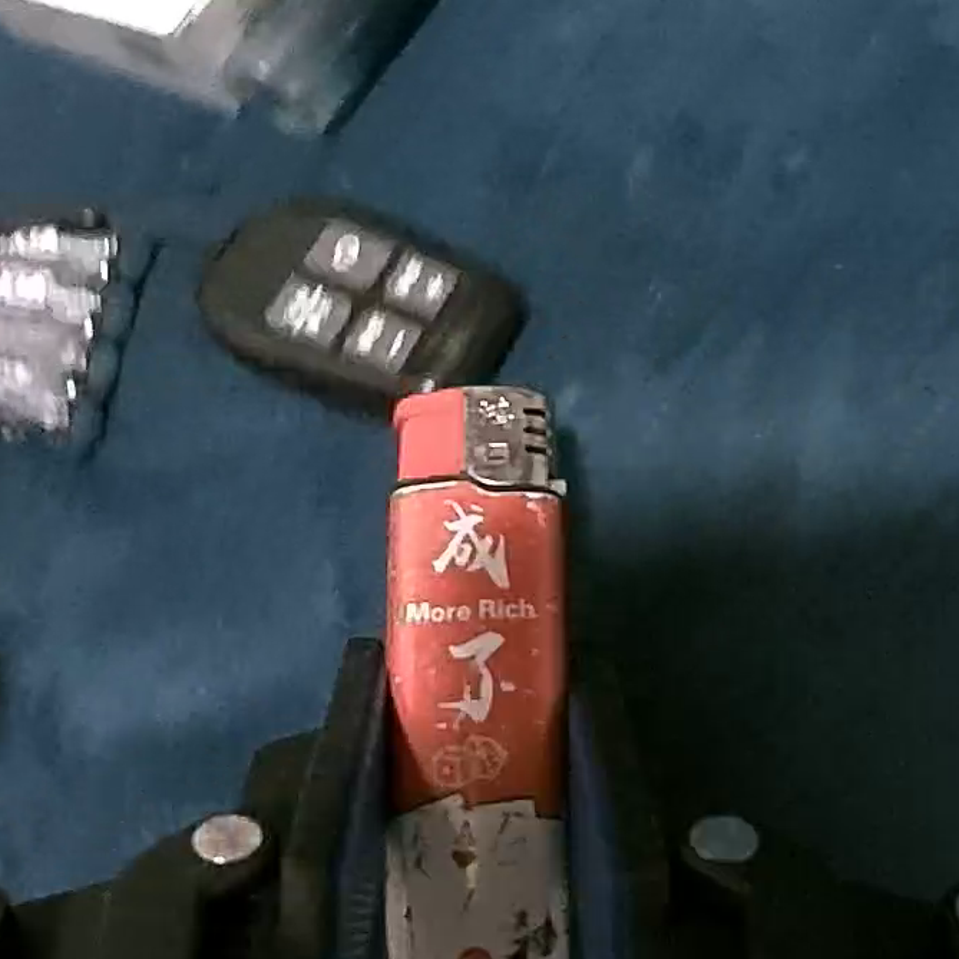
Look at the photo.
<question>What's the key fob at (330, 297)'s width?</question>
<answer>around 3.3 cm</answer>
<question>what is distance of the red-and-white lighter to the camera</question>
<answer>around 9.8 cm</answer>
